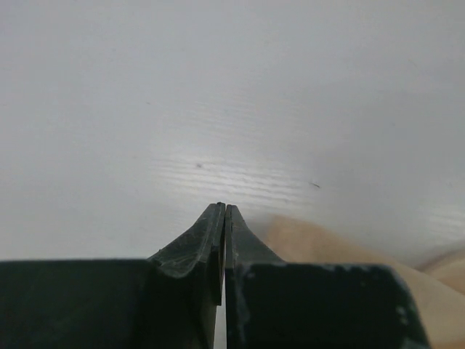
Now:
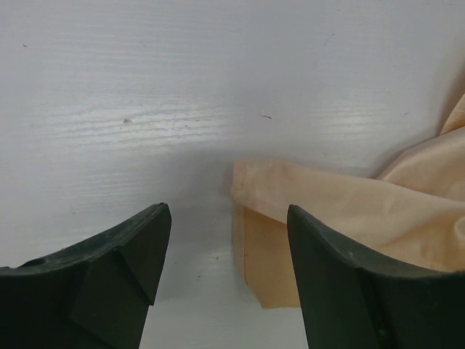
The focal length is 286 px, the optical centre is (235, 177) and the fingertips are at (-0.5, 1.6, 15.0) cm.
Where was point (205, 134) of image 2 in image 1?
[258, 189]
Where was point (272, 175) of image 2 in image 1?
[307, 238]
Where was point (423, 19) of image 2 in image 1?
out of view
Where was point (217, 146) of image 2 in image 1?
[267, 202]
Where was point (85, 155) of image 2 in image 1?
[161, 185]
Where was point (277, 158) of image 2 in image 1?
[316, 224]
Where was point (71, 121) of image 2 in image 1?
[159, 158]
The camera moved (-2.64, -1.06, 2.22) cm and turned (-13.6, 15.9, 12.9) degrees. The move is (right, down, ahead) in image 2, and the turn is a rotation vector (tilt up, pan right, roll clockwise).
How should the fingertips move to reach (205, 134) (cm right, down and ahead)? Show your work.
Match in image 1: (258, 189)
Lens distortion: small
With the camera's turn undone = (258, 189) rotated by (13.6, -15.9, -12.9) degrees = (172, 124)
Disparity in x = 172 − 205 = -33 px
Pixels from centre = 172 − 235 = -63 px
Depth = (focal length × move right − pixels from centre × move ahead) / disparity = (286 × (-2.64) − (-63) × 2.22) / (-33) = (-755.04 − (-139.86)) / (-33) = -615.18 / (-33) = 18.6 cm
Right of the camera = (x − centre x) × depth / focal length = (205 − 235) × 18.6 / 286 = -2.0 cm
Down from the camera = (y − centre y) × depth / focal length = (134 − 177) × 18.6 / 286 = -2.8 cm
Offset = (right, down, depth) − fingertips = (-2.0, -2.8, 18.6) − (-0.5, 1.6, 15.0) = (-1.5, -4.4, 3.6) cm
If I closed now, would that point be between the fingertips? no
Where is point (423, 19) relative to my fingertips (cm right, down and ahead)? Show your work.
Match in image 1: out of view, so can't triangulate
Depth ≈ 20.4 cm
Right of the camera ≈ 13.7 cm
Down from the camera ≈ -11.4 cm
Offset = (right, down, depth) − fingertips = (13.7, -11.4, 20.4) − (-0.5, 1.6, 15.0) = (14.2, -13.0, 5.4) cm
If I closed now, would that point be between the fingertips? no
